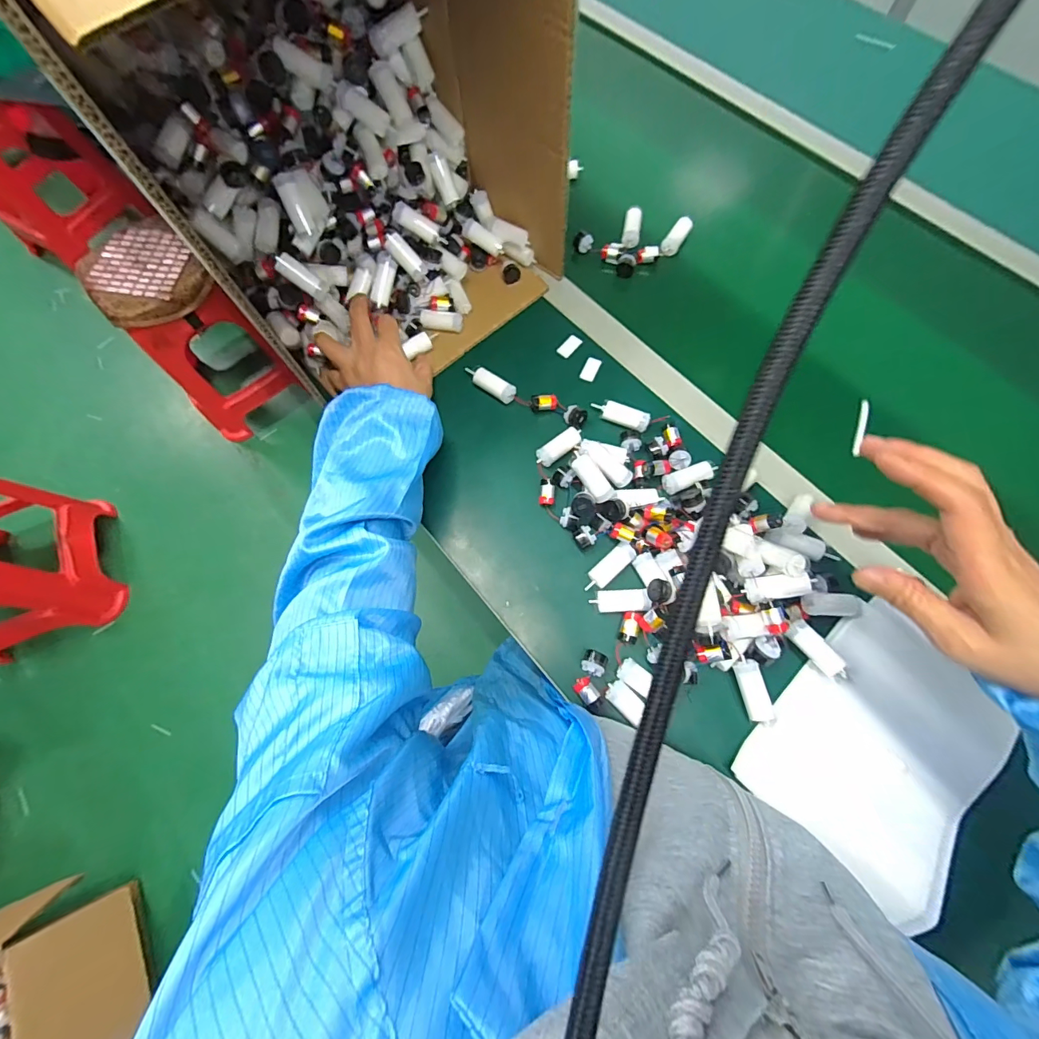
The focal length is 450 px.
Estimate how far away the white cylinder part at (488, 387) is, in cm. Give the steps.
Opposite edges: (466, 368), (515, 399)
Real size ≈ 6.6 cm
Size in pixels = √((515 - 466)² + (399 - 368)²) = 58 px
Distance = focal length · real size / size in pixels = 450 · 6.6 / 58 = 51.2 cm
